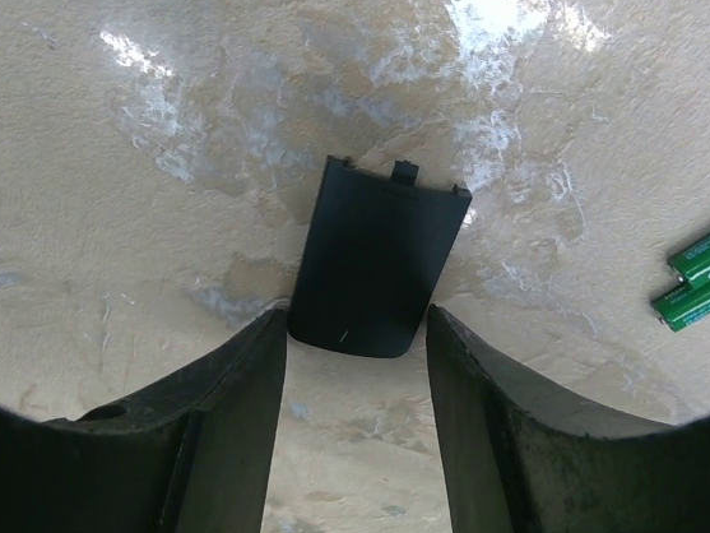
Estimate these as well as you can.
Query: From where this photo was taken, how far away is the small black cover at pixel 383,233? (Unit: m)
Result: Around 0.131m.
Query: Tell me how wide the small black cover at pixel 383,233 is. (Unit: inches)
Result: Around 1.5in.
